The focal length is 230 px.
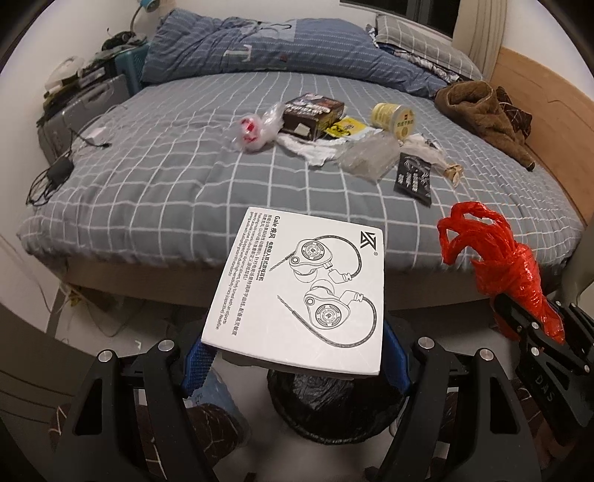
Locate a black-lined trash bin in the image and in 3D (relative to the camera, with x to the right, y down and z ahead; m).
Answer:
(334, 404), at (0.106, 0.436, 0.502)

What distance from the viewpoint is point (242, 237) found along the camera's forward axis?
0.335 ft

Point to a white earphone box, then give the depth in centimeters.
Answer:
(300, 292), 8.9 centimeters

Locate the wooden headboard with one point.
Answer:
(538, 92)

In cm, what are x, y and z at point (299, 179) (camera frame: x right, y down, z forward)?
(0.6, -8.6, 29.5)

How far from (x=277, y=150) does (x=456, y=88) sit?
0.842 metres

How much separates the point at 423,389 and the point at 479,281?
0.157 metres

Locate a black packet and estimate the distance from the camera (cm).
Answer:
(414, 178), 30.7 cm

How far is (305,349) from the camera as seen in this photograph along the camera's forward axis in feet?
0.252

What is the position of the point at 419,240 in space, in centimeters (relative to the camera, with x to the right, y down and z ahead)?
(16.4, -0.4, 27.0)

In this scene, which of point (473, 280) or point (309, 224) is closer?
point (309, 224)

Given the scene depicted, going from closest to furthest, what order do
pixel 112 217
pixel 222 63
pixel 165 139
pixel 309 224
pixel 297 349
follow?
pixel 297 349 < pixel 309 224 < pixel 112 217 < pixel 165 139 < pixel 222 63

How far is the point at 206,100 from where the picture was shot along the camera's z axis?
528 mm

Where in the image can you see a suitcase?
(85, 108)

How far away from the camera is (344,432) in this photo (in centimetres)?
31.8

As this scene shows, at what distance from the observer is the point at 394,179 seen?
30.6 cm

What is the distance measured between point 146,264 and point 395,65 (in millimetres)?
1182

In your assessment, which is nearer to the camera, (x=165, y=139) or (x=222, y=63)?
(x=165, y=139)

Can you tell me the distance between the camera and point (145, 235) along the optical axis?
0.850ft

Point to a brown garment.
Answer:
(479, 111)

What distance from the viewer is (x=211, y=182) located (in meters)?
0.286

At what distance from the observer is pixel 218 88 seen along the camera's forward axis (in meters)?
0.627

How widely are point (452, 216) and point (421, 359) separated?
0.572 feet
